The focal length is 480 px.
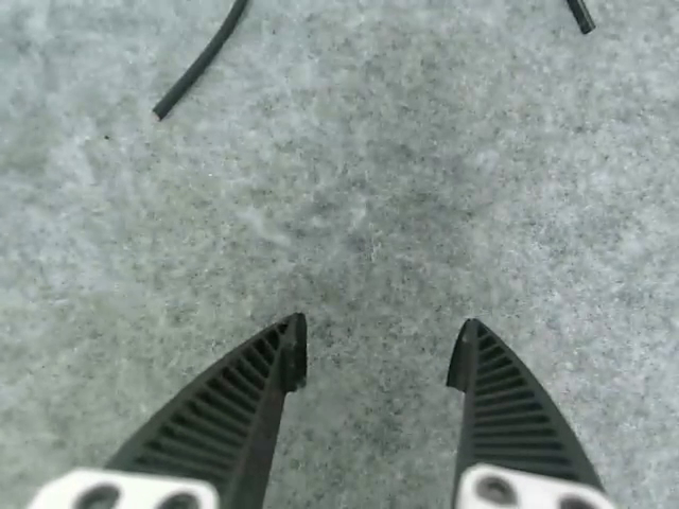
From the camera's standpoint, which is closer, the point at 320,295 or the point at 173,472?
the point at 173,472

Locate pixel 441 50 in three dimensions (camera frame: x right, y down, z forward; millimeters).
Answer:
(35, -78, 182)

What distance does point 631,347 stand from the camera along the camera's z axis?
17.3 cm

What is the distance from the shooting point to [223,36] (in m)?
0.17

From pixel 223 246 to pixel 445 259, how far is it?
0.08m

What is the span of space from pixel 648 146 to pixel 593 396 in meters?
0.10

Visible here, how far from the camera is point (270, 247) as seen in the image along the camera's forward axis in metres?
0.16

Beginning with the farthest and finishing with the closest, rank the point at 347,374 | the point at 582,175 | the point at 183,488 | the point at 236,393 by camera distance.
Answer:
1. the point at 582,175
2. the point at 347,374
3. the point at 236,393
4. the point at 183,488

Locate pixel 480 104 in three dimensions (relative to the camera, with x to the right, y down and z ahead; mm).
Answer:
(49, -57, 180)

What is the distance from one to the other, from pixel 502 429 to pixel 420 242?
0.283 feet

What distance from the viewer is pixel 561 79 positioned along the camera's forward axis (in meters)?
0.19

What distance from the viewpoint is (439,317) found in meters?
0.17

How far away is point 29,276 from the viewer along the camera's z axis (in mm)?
148

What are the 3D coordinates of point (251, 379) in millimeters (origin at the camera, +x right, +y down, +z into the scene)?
(-22, 28, 109)

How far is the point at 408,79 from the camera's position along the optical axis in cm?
17.8

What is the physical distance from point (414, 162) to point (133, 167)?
9.6cm

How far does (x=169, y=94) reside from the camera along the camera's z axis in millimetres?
164

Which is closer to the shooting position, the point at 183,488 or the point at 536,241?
the point at 183,488

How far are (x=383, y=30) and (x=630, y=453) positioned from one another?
175mm

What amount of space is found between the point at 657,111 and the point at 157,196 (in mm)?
193

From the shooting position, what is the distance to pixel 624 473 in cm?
16.4

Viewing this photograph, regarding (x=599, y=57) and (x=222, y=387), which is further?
(x=599, y=57)

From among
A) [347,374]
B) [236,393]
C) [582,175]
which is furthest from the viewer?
[582,175]
